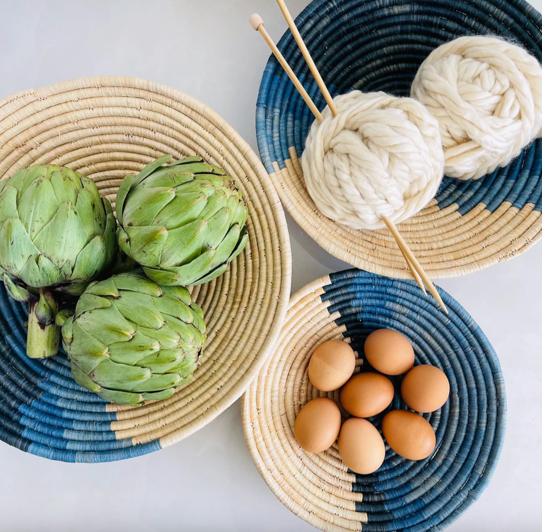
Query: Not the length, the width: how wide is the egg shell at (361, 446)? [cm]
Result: I'd put it at 4.4 cm.
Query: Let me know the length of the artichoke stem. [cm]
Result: around 5.6 cm
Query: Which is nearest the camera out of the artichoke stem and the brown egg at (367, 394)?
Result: I'd say the artichoke stem.
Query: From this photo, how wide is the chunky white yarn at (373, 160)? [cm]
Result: About 12.9 cm across.
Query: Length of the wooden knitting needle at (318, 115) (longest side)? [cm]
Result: My estimate is 32.7 cm.
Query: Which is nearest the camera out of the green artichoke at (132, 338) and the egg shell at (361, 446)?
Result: The green artichoke is closer.
